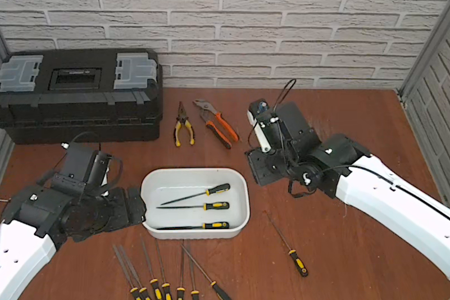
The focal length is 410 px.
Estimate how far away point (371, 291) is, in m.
0.861
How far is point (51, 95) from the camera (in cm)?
97.3
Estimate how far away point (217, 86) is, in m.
1.263
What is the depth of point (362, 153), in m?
0.560
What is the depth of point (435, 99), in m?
1.139
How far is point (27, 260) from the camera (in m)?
0.470
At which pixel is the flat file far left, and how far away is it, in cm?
(136, 294), 85.0 cm
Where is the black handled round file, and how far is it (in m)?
(226, 299), 0.839 m
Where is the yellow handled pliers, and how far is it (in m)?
(181, 119), 1.144 m
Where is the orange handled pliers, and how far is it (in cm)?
(215, 121), 114.5 cm
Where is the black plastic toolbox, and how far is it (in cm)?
(114, 94), 97.9 cm
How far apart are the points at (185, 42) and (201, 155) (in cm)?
32.5
